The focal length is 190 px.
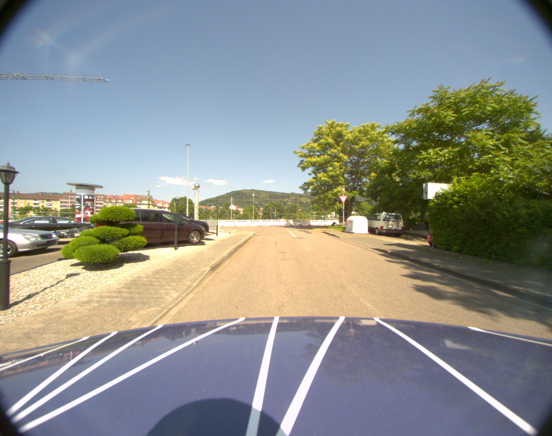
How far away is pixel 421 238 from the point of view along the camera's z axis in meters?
15.9

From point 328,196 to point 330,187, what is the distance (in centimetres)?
561

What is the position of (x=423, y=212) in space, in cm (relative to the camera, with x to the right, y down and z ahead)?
(1319, -64, 1744)

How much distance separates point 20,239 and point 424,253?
52.1 feet

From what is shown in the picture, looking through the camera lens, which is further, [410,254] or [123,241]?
[410,254]

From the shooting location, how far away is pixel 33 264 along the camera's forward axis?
257 inches

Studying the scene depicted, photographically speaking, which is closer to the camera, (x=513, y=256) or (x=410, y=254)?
(x=513, y=256)

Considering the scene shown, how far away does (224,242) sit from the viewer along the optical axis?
473 inches

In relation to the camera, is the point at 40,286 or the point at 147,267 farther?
the point at 147,267

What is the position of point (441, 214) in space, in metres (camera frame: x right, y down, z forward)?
(6.68, -0.21, 7.86)

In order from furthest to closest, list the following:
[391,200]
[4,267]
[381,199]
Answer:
[381,199], [391,200], [4,267]

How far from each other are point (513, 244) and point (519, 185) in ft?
6.98

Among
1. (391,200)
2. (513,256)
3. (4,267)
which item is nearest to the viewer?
(513,256)

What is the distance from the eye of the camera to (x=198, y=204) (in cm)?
1910

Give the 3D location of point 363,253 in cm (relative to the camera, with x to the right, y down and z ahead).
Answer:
(404, 154, 909)

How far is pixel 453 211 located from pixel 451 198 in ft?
3.59

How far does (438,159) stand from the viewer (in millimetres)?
12992

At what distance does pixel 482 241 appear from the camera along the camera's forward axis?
254 inches

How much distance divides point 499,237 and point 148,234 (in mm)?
12225

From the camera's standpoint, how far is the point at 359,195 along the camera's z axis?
24.3 metres

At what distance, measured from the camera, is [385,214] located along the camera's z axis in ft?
52.5

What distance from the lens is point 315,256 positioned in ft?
27.1

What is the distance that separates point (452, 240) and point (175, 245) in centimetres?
1108
